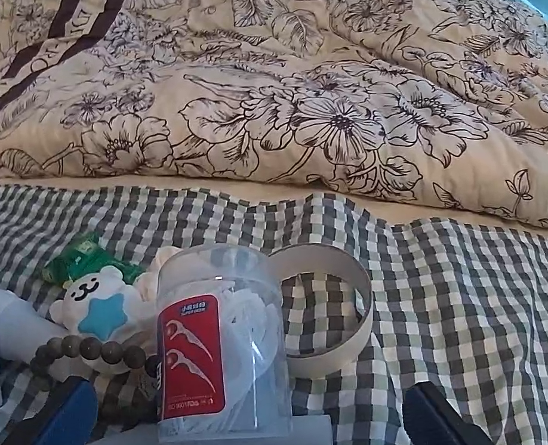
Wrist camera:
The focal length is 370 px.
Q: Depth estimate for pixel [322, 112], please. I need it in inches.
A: Approx. 13.3 in
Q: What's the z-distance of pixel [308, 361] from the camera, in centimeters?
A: Approx. 19.3 cm
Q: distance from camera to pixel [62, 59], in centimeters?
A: Approx. 50.8 cm
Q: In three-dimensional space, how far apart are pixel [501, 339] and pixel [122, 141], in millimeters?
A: Approx. 374 mm
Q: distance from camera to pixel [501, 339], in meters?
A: Approx. 0.208 m
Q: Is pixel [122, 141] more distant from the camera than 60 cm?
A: No
